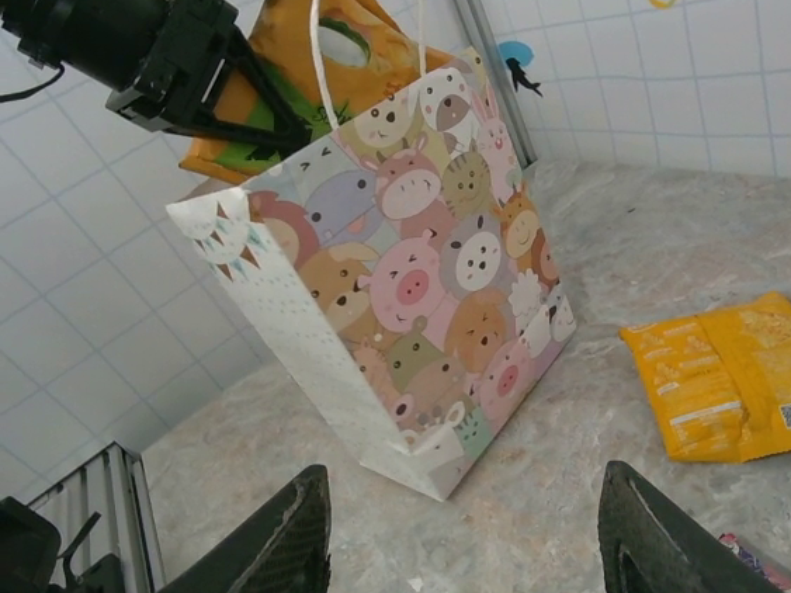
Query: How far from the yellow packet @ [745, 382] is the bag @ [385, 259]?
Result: Approx. 25 centimetres
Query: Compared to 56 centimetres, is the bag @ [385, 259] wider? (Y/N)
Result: N
